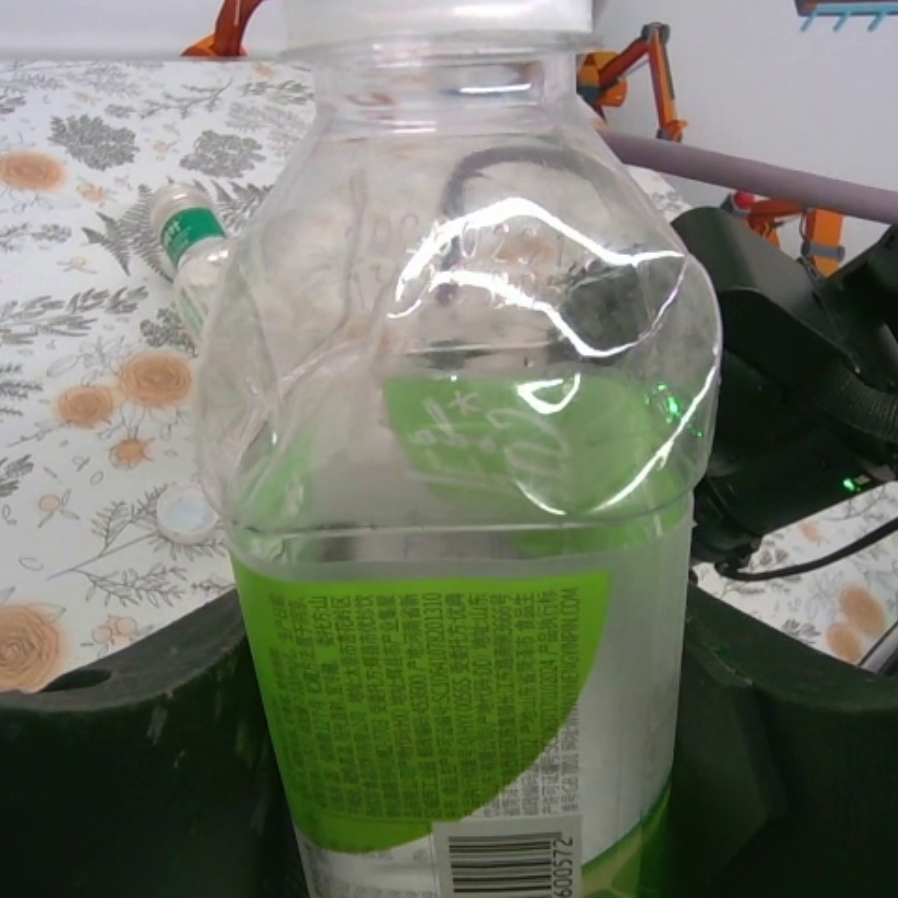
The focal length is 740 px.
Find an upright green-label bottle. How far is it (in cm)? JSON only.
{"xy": [442, 562], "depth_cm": 7.0}
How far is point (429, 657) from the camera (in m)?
0.07
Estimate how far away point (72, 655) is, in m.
0.33
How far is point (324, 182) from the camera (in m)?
0.08
